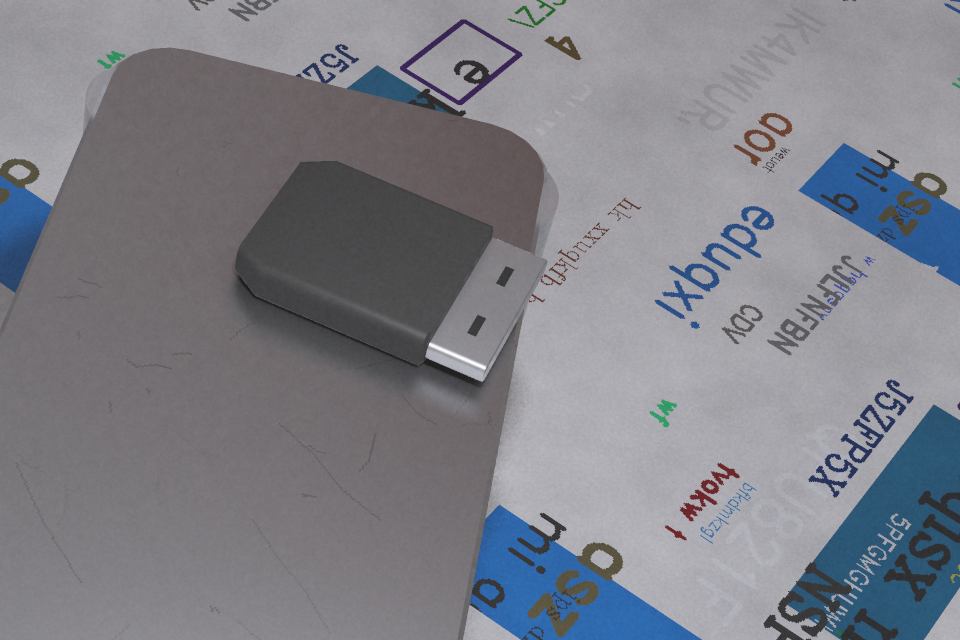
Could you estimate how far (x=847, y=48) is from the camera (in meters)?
0.778

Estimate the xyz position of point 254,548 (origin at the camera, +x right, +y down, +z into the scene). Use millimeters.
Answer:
(-39, 39, 370)

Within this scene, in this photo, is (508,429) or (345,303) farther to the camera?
(508,429)

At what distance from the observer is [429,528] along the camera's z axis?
38.1cm

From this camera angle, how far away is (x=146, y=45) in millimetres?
707

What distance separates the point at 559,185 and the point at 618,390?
8.7 cm

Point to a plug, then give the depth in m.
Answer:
(388,268), 0.410 m

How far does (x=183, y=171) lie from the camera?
0.430m

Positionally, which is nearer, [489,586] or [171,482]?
[171,482]

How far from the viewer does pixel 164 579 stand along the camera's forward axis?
0.363m

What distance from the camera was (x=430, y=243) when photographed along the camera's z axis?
0.417 m

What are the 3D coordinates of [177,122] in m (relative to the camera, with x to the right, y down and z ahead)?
(-0.061, -0.040, 0.440)

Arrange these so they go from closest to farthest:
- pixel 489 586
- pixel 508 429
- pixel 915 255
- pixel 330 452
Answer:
pixel 330 452 < pixel 489 586 < pixel 508 429 < pixel 915 255

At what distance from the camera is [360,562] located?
0.373 meters

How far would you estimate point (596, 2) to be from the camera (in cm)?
76.9

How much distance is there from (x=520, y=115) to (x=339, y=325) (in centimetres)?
32.3

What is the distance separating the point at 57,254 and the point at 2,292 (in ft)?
0.725

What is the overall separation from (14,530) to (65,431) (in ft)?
0.077
